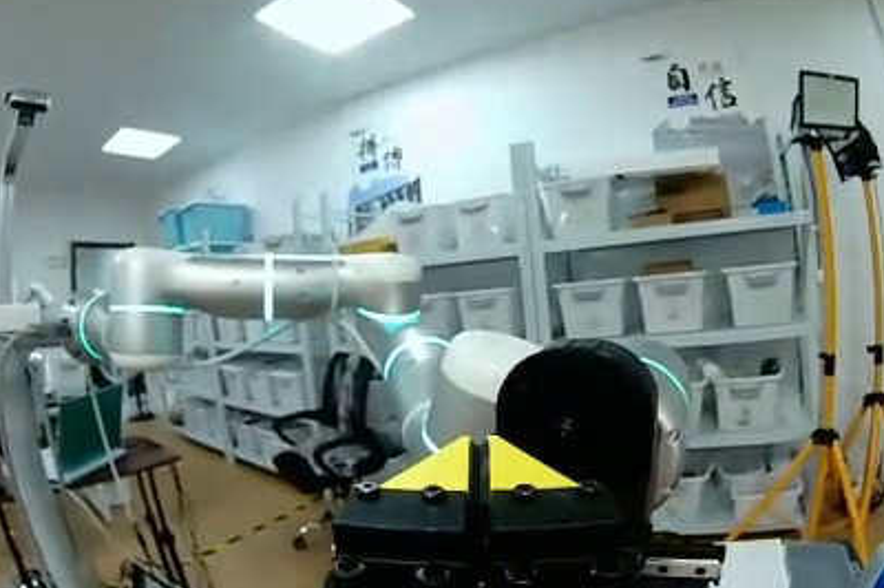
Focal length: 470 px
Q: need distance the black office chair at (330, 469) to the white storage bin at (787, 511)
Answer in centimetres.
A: 193.2cm
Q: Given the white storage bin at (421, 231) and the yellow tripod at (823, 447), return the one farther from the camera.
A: the white storage bin
